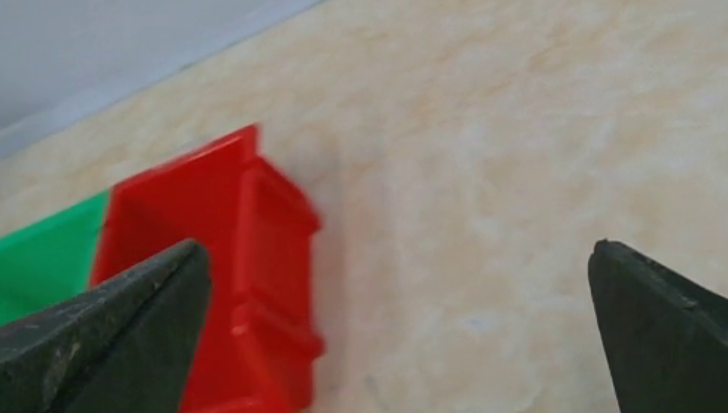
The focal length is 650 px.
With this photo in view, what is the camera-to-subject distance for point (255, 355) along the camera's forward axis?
327 mm

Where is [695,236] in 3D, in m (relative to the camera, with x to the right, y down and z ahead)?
(0.165, 0.015, 0.307)

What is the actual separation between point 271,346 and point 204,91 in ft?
1.105

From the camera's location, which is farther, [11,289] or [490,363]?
[11,289]

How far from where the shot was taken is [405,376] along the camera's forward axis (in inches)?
13.93

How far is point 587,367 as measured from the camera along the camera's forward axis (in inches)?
12.00

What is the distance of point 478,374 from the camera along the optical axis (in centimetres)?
33.2

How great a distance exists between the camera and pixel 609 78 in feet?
1.247

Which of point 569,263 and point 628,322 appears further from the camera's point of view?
point 569,263

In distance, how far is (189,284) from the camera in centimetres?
13.9

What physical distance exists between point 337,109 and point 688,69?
0.254 metres

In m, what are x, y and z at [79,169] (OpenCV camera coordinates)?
(-0.277, -0.038, 0.654)

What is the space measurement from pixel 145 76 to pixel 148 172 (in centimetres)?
28.6

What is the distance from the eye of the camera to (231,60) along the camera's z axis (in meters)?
0.616

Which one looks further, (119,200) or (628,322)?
(119,200)

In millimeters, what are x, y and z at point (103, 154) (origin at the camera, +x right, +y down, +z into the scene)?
(-251, -52, 644)

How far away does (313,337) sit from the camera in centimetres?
38.4

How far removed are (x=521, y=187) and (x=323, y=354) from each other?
0.500ft

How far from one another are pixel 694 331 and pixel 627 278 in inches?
1.16

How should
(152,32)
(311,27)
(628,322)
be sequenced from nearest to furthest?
(628,322), (311,27), (152,32)

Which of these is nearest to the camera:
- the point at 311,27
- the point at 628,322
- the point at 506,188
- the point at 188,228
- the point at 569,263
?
the point at 628,322

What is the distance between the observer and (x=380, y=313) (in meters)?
0.382

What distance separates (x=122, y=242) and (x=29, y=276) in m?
0.120
